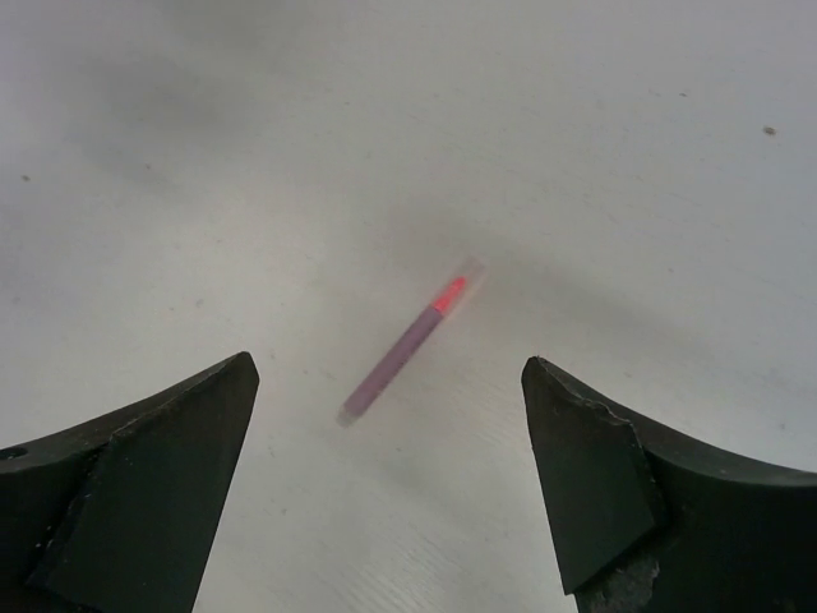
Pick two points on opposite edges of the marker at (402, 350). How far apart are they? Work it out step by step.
Real size ≈ 12.7 cm
Opposite edges: (340, 423), (479, 262)
Size in the image = √((479 - 340)² + (423 - 262)²) = 213 px
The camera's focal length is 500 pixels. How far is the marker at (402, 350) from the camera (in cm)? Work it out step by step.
Distance = focal length · real size / size in the image = 500 · 12.7 / 213 = 29.8 cm
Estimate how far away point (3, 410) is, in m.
0.325
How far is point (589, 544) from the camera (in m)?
0.098
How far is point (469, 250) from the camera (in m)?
0.310
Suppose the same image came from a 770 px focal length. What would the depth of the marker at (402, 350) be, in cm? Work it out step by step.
Distance = focal length · real size / size in the image = 770 · 12.7 / 213 = 45.9 cm
